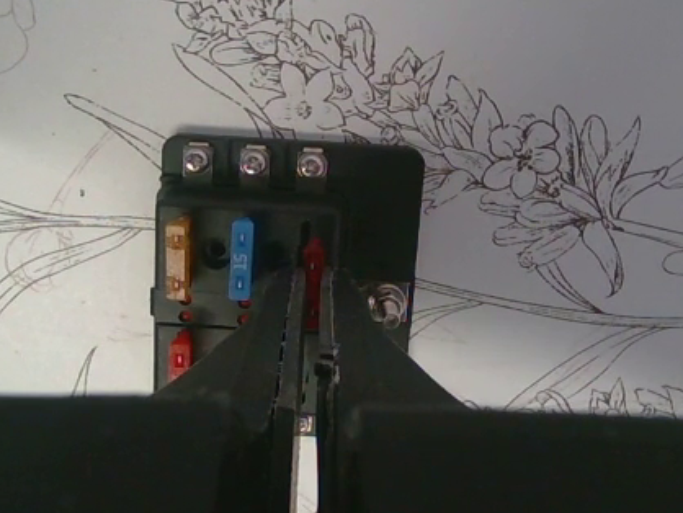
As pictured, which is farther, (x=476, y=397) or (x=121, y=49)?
(x=476, y=397)

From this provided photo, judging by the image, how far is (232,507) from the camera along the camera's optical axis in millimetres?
31

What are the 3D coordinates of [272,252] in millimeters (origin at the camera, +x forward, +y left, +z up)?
(164, 18, 1)

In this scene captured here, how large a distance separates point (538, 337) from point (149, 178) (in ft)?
0.395

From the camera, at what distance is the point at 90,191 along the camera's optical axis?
0.175 m

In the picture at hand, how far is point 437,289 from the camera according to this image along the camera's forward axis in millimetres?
186

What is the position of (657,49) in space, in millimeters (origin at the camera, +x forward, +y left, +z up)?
(172, -85, 56)

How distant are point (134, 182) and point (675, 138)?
5.92 inches

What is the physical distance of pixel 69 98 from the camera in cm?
16.9

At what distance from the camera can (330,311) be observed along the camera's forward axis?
114 mm

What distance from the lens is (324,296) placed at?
122mm

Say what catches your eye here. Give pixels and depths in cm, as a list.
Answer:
- floral counter [607,8]: 16.8 cm
- fuse box [371,221]: 17.3 cm

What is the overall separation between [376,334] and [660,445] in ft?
0.229

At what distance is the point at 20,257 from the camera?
17.9 centimetres

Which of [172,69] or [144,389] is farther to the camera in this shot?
[144,389]

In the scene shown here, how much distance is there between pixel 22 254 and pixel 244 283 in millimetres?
71

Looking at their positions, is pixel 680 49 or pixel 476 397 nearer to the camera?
pixel 680 49

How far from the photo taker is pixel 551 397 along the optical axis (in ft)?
0.645
